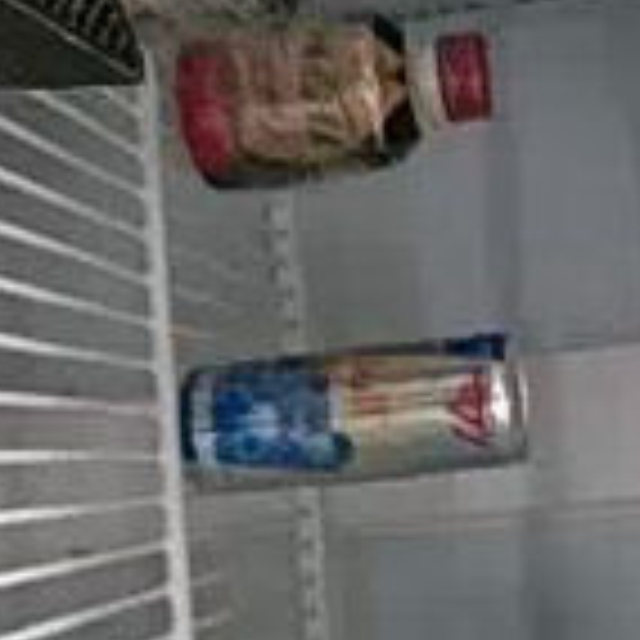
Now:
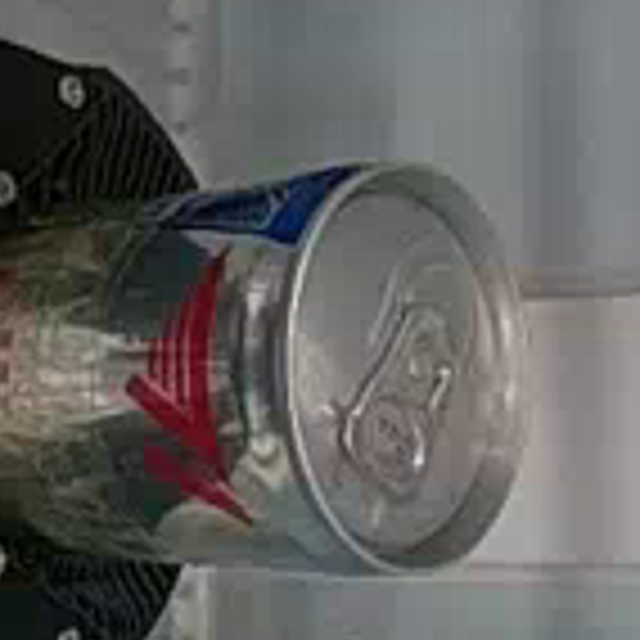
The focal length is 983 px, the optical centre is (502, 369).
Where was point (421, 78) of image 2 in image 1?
[430, 222]
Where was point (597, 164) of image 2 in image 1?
[540, 271]
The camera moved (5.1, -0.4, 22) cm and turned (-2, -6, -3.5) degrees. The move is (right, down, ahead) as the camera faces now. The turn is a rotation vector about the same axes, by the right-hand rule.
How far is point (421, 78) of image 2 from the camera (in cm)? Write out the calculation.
Same point in image 1: (430, 222)
Lens distortion: small
Corrected for the turn = (430, 222) rotated by (2, 6, 3.5) degrees = (543, 186)
Parallax in x = 543 - 421 = 122 px
Pixels from centre = 543 - 502 = 41 px
Depth = (focal length · move right - pixels from centre · move ahead) / parallax = (983 · 5.1 - 41 · 22) / 122 = (5013.3 - 902) / 122 = 4111.3 / 122 = 33.7 cm
